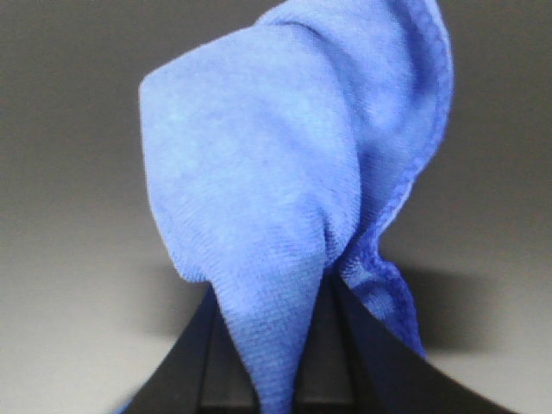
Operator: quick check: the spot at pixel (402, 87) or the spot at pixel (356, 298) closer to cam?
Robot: spot at pixel (356, 298)
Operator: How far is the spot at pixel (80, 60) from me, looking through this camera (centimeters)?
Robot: 15.7
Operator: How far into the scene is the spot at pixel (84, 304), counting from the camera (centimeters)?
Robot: 14.4
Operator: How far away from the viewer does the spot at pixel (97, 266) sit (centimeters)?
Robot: 14.6
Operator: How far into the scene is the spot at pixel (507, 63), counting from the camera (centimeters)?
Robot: 14.3
